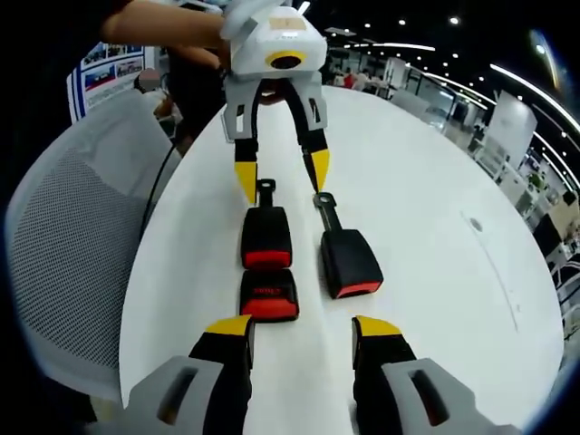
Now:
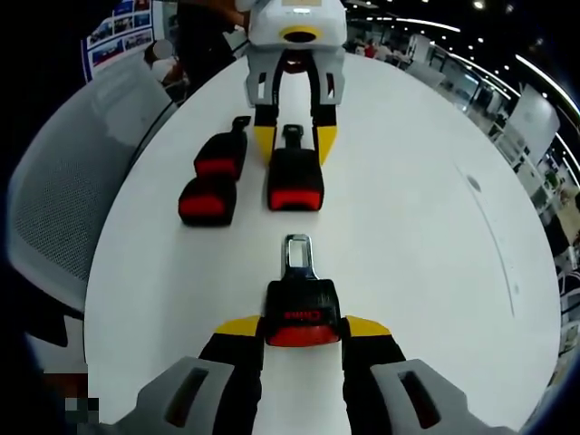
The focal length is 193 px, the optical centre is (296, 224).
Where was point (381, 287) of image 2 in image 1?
[422, 343]
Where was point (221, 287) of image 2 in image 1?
[299, 376]
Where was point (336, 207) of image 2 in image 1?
hidden
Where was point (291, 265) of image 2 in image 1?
hidden
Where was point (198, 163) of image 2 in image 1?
[245, 251]
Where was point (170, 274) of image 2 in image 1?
hidden
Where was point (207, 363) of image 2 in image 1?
on the gripper
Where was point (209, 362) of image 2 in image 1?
on the gripper
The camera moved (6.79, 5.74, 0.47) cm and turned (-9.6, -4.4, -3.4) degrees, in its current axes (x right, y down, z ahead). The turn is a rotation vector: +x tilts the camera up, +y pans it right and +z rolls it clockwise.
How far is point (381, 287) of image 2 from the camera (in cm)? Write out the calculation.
Match in image 1: (422, 343)
Lens distortion: too large to triangulate
Depth ≈ 15.2 cm
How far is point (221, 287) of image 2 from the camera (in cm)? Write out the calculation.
Match in image 1: (299, 376)
Lens distortion: too large to triangulate
Depth ≈ 14.4 cm
